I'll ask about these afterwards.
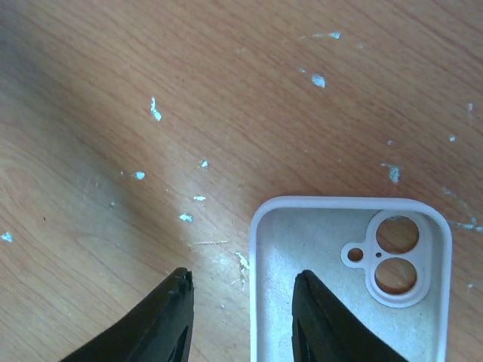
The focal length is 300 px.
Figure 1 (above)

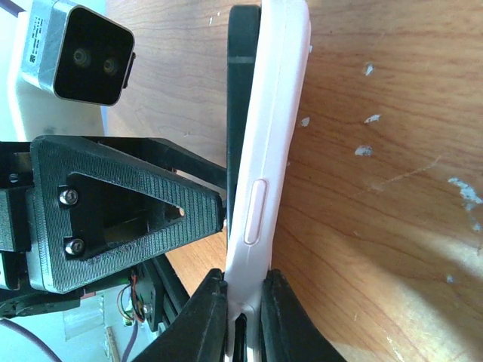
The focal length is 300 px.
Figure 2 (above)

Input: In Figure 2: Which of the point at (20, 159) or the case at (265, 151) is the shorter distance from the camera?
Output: The case at (265, 151).
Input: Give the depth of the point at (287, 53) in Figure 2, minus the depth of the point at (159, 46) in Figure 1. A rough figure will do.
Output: -6 centimetres.
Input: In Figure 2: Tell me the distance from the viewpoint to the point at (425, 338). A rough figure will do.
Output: 9 centimetres.
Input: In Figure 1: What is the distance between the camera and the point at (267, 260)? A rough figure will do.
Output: 13 centimetres.
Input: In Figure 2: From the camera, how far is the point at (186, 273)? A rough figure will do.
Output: 26 centimetres.
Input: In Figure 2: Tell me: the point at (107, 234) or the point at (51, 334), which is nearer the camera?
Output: The point at (107, 234).
